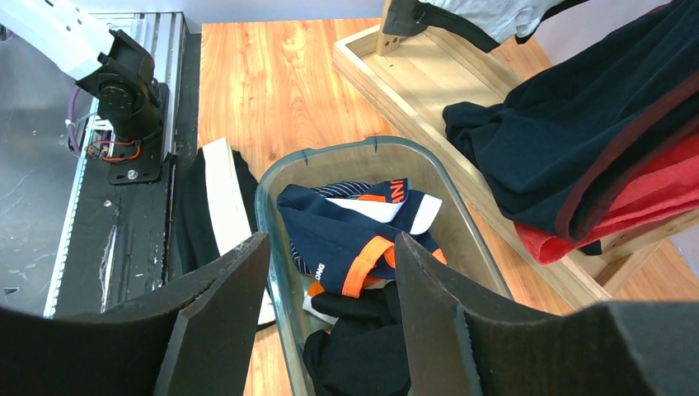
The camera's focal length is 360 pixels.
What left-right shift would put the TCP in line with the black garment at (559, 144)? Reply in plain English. It comes to 283 mm to the right.
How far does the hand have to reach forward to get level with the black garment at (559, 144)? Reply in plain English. Around 267 mm to go.
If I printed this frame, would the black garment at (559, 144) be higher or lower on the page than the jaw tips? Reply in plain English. In the frame, the black garment at (559, 144) appears higher than the jaw tips.
